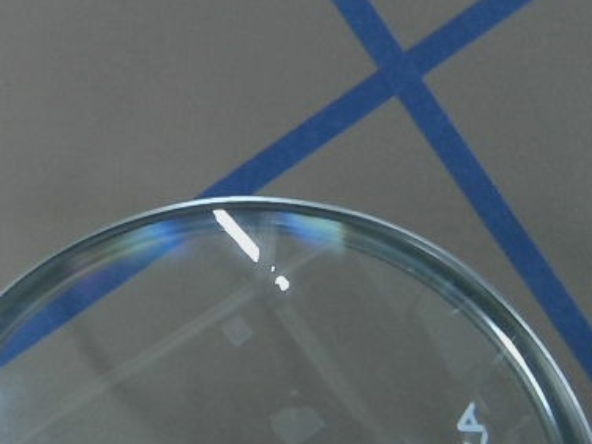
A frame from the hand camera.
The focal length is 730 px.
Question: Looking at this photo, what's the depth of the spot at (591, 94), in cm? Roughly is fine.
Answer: about 26 cm

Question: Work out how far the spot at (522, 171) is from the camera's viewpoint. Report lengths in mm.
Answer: about 256 mm

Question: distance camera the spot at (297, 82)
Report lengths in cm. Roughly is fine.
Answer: about 24 cm

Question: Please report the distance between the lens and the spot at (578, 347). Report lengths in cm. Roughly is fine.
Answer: about 26 cm

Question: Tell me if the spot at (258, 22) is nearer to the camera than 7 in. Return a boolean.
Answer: false

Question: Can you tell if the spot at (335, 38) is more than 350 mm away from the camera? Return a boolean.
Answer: false

